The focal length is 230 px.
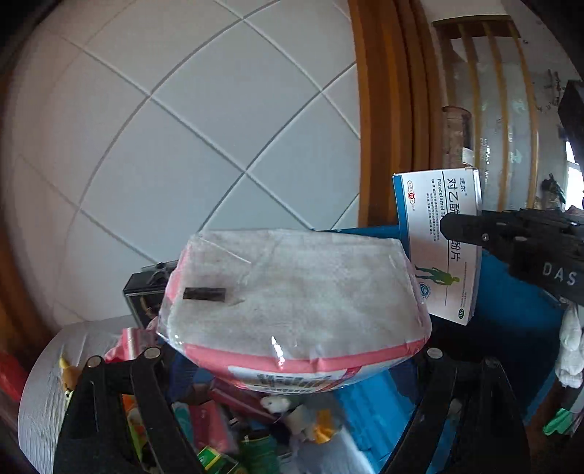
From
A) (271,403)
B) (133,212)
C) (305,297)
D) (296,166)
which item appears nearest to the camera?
(305,297)

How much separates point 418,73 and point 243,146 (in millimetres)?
758

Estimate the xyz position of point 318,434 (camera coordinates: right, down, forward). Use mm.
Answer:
(55, 372, 323)

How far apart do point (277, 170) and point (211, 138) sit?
0.783 ft

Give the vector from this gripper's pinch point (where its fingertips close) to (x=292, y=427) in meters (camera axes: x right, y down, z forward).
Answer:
(0.005, 0.323, 0.203)

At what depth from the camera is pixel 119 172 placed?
501 millimetres

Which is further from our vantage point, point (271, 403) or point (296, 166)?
point (296, 166)

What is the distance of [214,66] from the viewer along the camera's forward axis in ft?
1.63

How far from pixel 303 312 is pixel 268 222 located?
70.7cm

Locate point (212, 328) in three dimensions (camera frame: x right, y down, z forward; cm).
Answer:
(-2.5, 2.7, 6.7)

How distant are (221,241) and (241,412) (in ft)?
1.30

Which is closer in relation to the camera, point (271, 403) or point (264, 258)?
point (264, 258)

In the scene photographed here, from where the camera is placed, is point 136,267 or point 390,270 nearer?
point 390,270

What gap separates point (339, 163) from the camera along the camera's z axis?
0.79 meters

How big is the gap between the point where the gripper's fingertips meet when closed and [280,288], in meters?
0.06

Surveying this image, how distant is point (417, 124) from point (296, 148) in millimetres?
486

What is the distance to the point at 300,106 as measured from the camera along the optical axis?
2.148ft

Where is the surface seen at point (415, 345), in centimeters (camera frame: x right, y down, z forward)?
(4.5, 3.6, 6.5)

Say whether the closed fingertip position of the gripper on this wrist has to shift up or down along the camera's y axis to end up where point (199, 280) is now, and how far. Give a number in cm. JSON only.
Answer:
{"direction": "up", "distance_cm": 2.1}

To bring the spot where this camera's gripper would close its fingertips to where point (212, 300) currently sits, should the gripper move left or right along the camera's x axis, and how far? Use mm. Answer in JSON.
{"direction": "left", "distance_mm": 27}

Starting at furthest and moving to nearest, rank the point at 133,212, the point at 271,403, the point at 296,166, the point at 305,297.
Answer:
the point at 296,166, the point at 133,212, the point at 271,403, the point at 305,297

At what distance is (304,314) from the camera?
73 millimetres

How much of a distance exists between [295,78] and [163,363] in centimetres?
81.2

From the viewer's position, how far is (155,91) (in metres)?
0.46

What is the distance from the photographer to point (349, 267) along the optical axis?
0.09 m

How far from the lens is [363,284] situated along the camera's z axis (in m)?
0.08

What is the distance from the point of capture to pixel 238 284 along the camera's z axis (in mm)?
79
